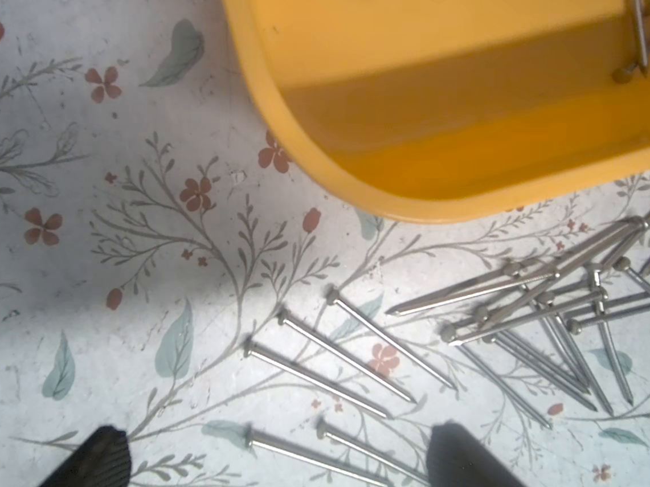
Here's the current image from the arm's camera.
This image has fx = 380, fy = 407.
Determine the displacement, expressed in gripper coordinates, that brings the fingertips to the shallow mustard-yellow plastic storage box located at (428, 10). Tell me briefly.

It's 6.0cm right, 9.1cm up and 10.5cm forward.

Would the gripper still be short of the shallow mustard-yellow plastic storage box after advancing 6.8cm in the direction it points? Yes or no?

Yes.

